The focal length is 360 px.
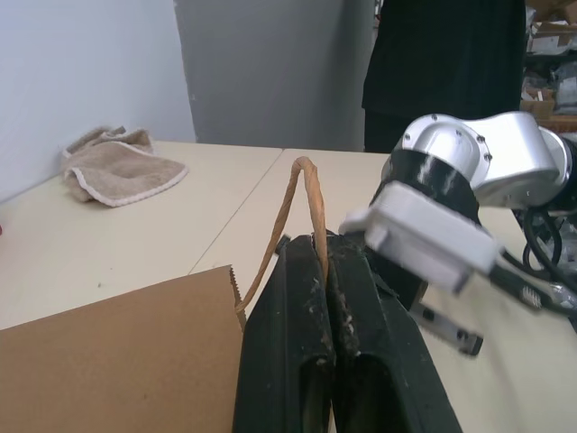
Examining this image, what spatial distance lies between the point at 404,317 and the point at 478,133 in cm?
22.3

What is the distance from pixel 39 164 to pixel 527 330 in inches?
28.92

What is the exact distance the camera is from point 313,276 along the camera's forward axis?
68mm

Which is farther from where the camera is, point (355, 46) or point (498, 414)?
point (355, 46)

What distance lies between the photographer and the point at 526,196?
0.833 feet

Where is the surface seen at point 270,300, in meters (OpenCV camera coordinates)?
(-0.003, 0.015, 0.066)

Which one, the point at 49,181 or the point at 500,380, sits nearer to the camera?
the point at 500,380

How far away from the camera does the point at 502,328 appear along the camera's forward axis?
0.31m

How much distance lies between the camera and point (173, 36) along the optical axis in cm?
87.4

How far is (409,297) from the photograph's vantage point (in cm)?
18.2

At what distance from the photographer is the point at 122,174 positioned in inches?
23.31

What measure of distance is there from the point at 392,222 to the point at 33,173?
2.161 ft

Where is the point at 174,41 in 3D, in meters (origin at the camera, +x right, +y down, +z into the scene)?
(-0.285, -0.447, 0.881)

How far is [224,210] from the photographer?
0.51 metres

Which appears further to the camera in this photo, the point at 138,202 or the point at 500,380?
the point at 138,202

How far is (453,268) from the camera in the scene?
0.503ft

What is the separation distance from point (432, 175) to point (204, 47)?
0.88 m

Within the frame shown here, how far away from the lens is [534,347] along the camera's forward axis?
296mm

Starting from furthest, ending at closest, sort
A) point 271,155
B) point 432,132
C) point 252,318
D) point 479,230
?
point 271,155
point 432,132
point 479,230
point 252,318

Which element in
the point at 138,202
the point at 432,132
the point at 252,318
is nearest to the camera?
the point at 252,318

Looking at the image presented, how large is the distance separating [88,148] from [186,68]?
44.2 centimetres

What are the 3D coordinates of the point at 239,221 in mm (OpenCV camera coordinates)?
(-66, 3, 485)

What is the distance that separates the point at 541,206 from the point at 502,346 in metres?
0.12
